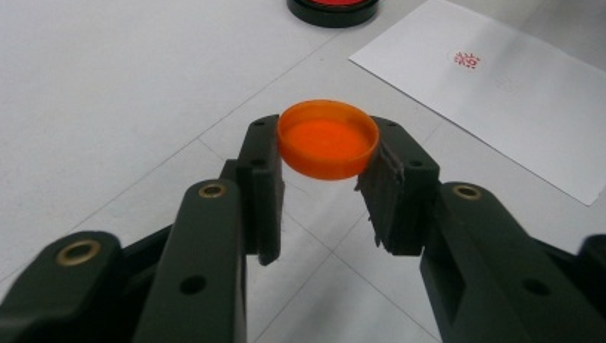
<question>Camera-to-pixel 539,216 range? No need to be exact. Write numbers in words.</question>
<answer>Fifteen centimetres</answer>
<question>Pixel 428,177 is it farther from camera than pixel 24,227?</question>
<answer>No</answer>
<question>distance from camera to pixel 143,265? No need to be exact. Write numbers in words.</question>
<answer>Seven centimetres</answer>
